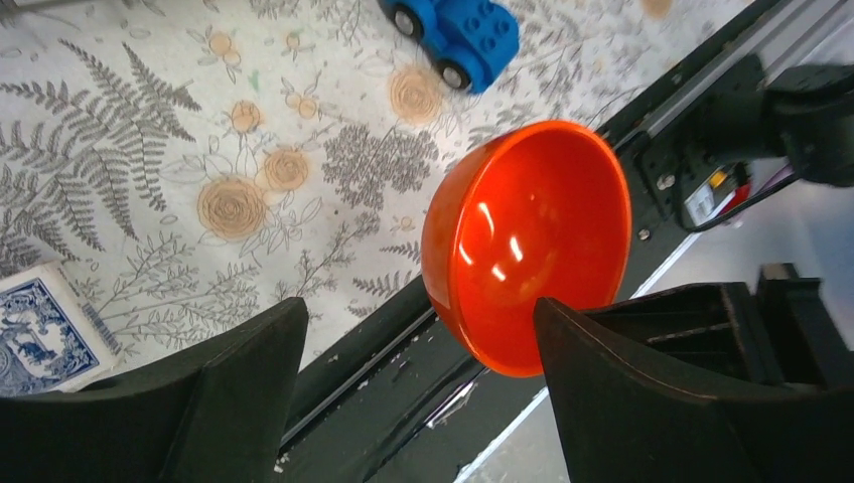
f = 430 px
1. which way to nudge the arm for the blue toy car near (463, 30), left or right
Right.
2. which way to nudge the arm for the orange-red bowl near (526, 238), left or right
Right.
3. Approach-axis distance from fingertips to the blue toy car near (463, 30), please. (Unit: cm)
About 20.6 cm.
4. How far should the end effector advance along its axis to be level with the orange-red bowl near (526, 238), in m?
Approximately 0.067 m.
